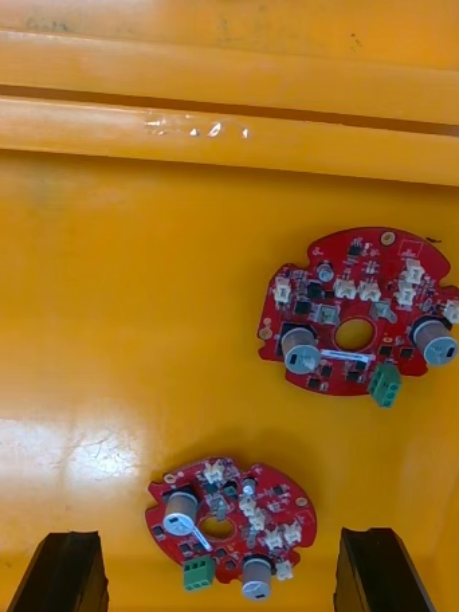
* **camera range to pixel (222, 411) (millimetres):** 268
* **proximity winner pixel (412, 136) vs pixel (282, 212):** pixel (412, 136)
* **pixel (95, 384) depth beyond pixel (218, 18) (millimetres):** 56
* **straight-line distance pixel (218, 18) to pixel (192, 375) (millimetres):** 157
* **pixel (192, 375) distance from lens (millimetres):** 259
